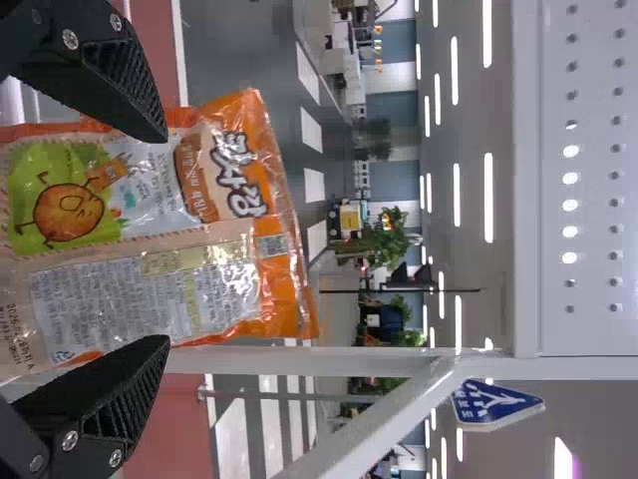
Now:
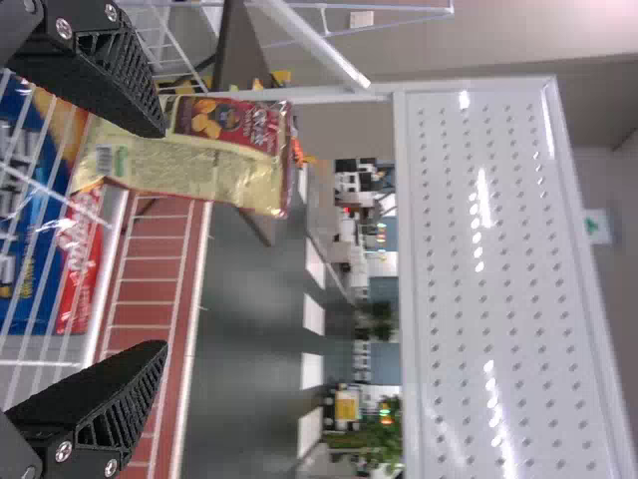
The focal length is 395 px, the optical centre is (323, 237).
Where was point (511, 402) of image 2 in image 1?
out of view
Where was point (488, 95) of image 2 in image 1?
out of view
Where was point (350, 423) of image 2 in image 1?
[354, 232]
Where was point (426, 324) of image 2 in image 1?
out of view
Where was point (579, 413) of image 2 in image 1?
out of view
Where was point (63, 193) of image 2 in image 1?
out of view
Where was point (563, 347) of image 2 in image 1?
out of view
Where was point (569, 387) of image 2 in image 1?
out of view
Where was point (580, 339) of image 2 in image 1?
out of view
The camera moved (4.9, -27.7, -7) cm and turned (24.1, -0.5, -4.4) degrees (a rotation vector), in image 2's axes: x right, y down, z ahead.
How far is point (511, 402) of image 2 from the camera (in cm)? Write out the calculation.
Same point in image 1: out of view, so can't triangulate
Depth by eye ≈ 35.6 cm
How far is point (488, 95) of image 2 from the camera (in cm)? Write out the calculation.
Same point in image 1: out of view, so can't triangulate
Depth by eye ≈ 46.4 cm
